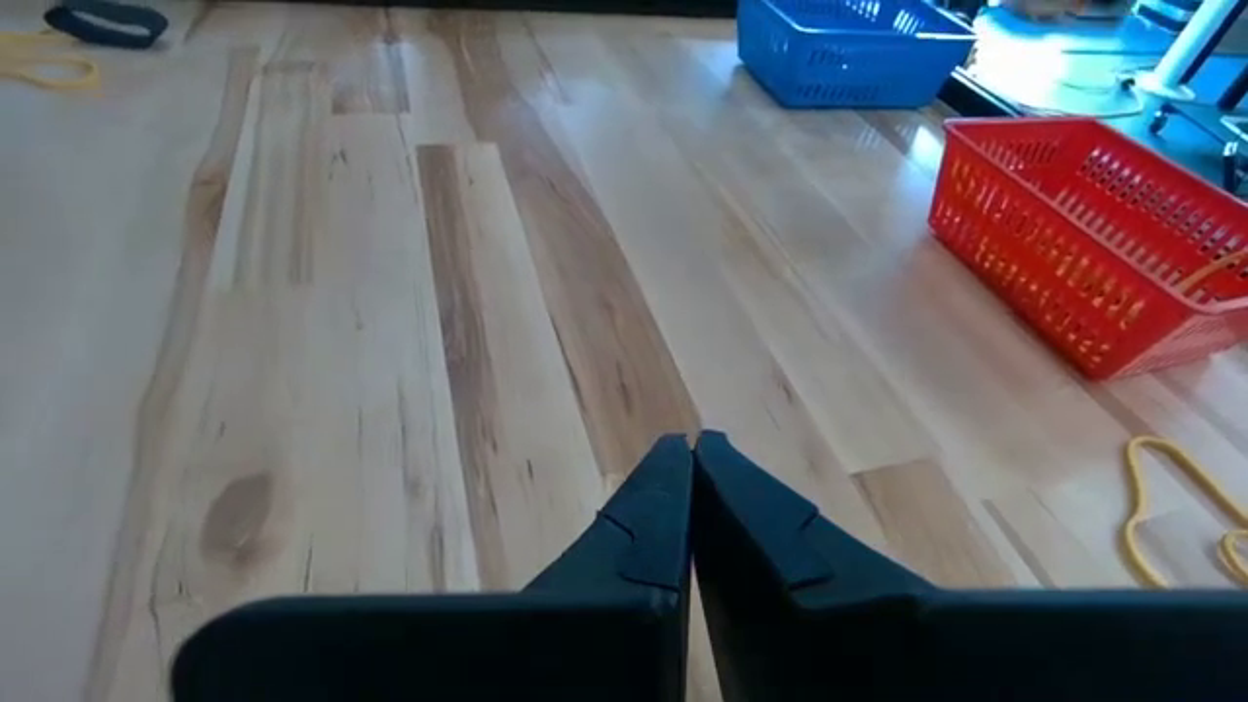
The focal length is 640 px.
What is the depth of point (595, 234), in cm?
31.2
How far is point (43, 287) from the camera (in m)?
0.238
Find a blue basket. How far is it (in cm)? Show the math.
Position in the image: (833, 51)
Opposite edges: (740, 54), (966, 54)
Span in the image = 966 - 740 = 226 px
Real span ≈ 16.1 cm
Depth = focal length * real span / span in the image = 640 * 16.1 / 226 = 45.6 cm
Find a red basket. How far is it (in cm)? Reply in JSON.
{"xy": [1120, 293], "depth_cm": 25.8}
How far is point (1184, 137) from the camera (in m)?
2.774
